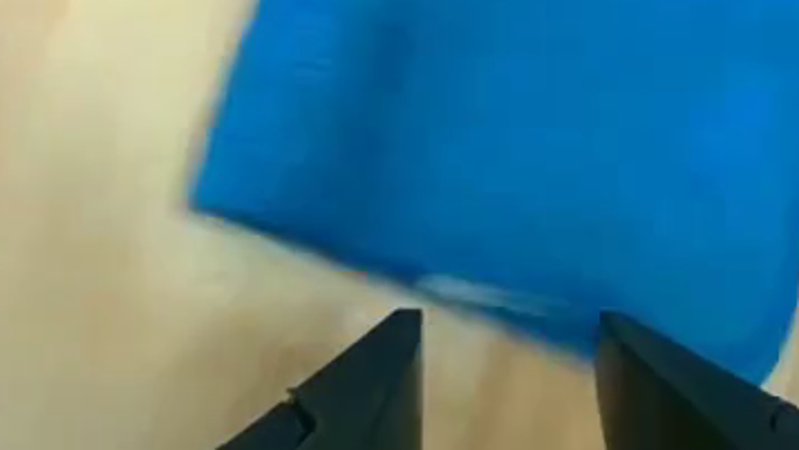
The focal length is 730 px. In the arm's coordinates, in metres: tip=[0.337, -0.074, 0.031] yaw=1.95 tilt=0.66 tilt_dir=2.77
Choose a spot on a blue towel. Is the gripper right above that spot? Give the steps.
Blue towel: at (524, 119)
Going straight down, the gripper lands at: (436, 335)
Gap right in the image: about 0.017 m
Gap up in the image: about 0.041 m
Image right, in the arm's axes = (cos(yaw), sin(yaw)) = (cos(1.95), sin(1.95)) = (-0.370, 0.929)
Image up, in the arm's axes = (-sin(yaw), cos(yaw)) = (-0.929, -0.370)
Move = gap right * image right + gap up * image up = 0.017 * (-0.370, 0.929) + 0.041 * (-0.929, -0.370) = (-0.044, 0.001) m
New position = tip + move = (0.337, -0.074) + (-0.044, 0.001) = (0.293, -0.073) m
Distance to move = sqrt((-0.044)^2 + 0.001^2) = 0.044 m
Lined up (within 0.02 m)? 0.044 >= 0.02, so no
